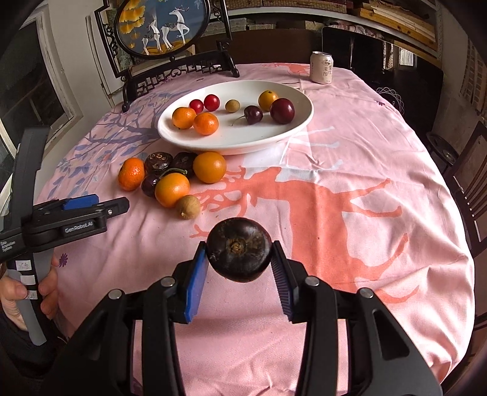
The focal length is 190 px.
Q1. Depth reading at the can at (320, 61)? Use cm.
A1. 35.3

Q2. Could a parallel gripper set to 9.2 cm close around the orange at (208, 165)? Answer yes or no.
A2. yes

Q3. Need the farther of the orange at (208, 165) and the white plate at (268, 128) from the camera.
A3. white plate

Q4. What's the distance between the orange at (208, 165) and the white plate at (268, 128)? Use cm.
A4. 12.2

